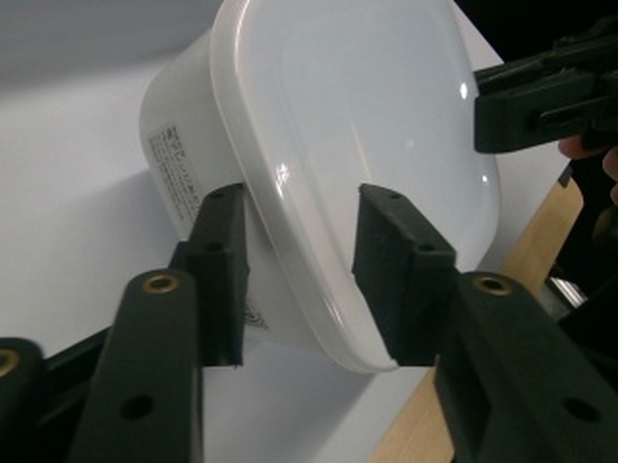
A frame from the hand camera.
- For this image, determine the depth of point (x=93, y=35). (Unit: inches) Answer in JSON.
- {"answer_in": 7}
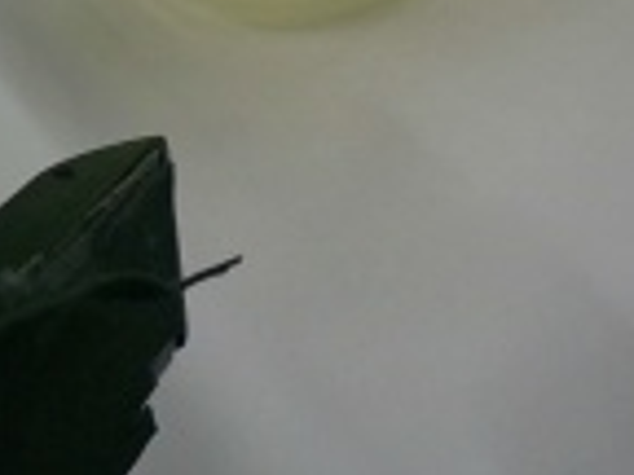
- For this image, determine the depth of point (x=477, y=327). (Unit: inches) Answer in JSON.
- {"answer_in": 6}
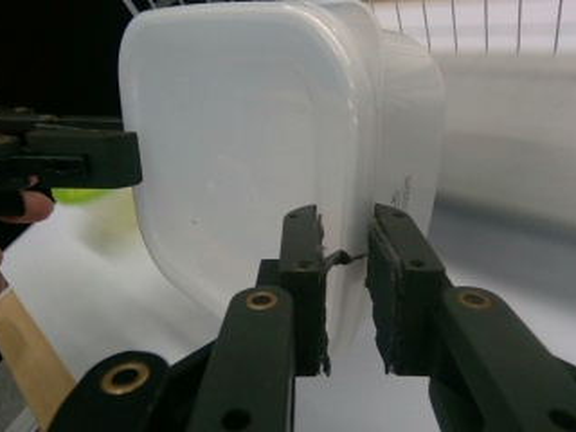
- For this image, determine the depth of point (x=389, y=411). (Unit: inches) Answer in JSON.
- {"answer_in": 8}
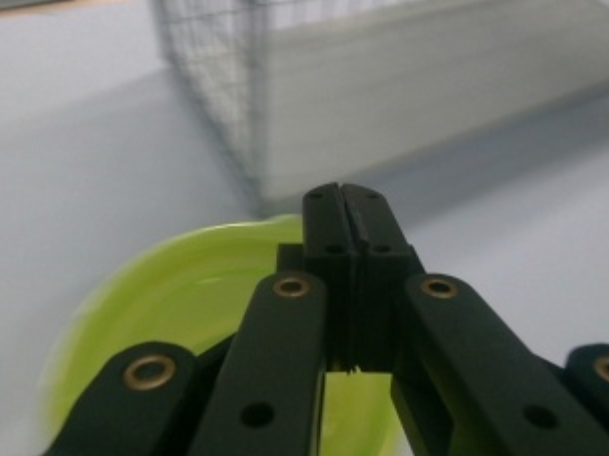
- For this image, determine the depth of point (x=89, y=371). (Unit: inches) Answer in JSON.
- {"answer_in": 5}
